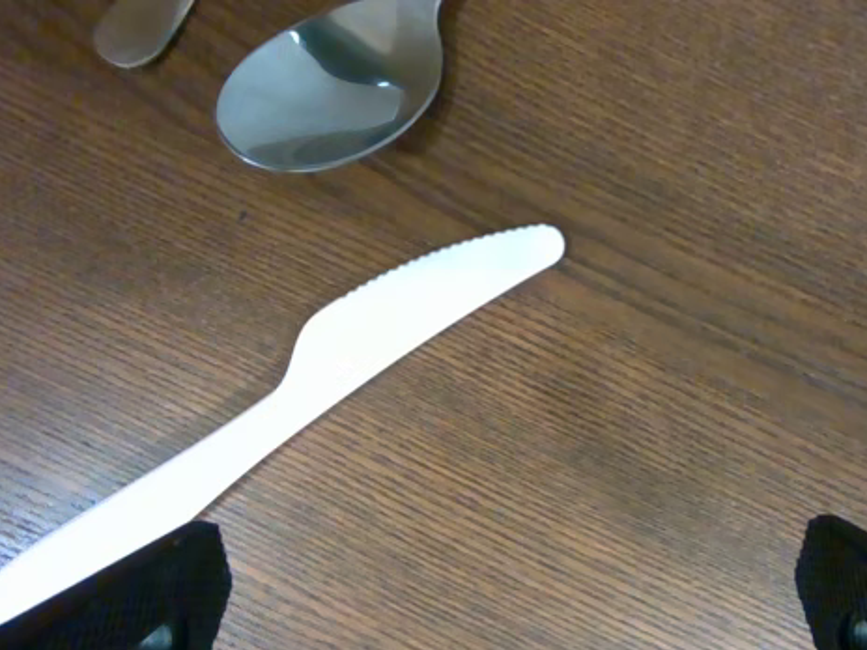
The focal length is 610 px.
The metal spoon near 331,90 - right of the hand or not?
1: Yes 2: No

2

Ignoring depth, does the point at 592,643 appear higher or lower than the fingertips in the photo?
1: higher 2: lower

2

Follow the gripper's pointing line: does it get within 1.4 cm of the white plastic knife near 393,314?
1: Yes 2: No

2

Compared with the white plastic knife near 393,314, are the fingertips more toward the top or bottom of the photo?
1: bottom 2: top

1

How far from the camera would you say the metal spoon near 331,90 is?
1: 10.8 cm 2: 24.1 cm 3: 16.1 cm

3

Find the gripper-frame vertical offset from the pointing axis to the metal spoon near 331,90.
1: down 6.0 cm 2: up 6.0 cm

2

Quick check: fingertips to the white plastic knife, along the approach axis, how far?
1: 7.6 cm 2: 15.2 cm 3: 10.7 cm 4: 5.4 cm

1

